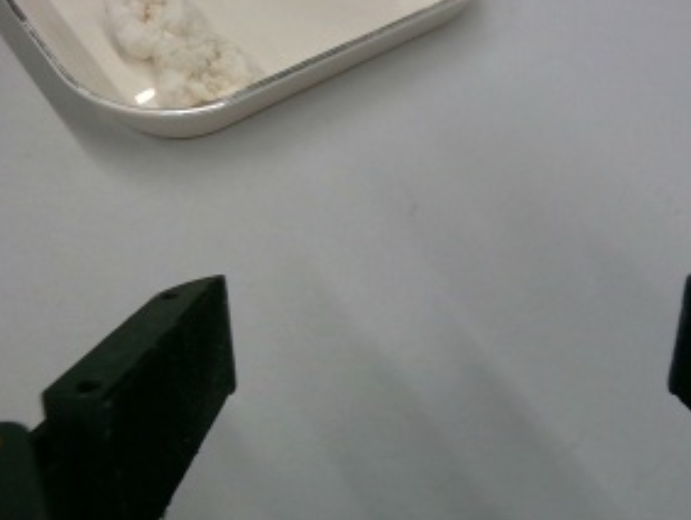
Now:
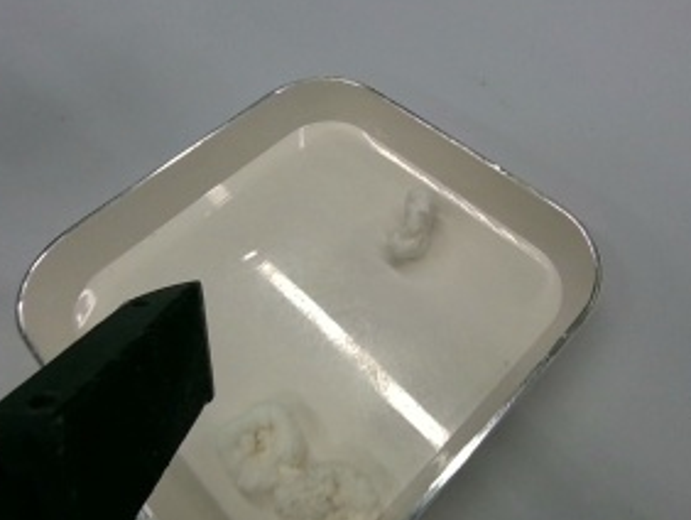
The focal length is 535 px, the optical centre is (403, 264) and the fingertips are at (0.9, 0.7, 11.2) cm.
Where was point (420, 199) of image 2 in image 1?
out of view
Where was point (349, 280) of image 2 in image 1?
out of view
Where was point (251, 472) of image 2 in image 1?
[134, 28]
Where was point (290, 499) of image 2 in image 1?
[170, 48]
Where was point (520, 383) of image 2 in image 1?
[406, 13]
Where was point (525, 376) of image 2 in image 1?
[414, 13]
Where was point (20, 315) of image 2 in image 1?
out of view
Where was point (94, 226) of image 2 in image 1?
out of view
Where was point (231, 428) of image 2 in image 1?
out of view
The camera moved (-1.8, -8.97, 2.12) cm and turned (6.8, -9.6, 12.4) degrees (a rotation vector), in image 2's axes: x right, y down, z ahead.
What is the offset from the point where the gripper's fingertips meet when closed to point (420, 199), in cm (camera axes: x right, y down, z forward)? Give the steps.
Same point in image 1: out of view, so can't triangulate
Estimated depth: about 20.1 cm
Right of the camera = (x - centre x) * depth / focal length = (420 - 403) * 20.1 / 535 = 0.6 cm
Down from the camera = (y - centre y) * depth / focal length = (199 - 264) * 20.1 / 535 = -2.4 cm
Offset = (right, down, depth) - fingertips = (0.6, -2.4, 20.1) - (0.9, 0.7, 11.2) = (-0.3, -3.1, 8.9) cm
Between the fingers? no
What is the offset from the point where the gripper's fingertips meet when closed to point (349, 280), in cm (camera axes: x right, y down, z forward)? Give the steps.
Same point in image 1: out of view, so can't triangulate
Estimated depth: about 18.7 cm
Right of the camera = (x - centre x) * depth / focal length = (349 - 403) * 18.7 / 535 = -1.9 cm
Down from the camera = (y - centre y) * depth / focal length = (280 - 264) * 18.7 / 535 = 0.6 cm
Offset = (right, down, depth) - fingertips = (-1.9, 0.6, 18.7) - (0.9, 0.7, 11.2) = (-2.8, -0.1, 7.5) cm
Between the fingers? no
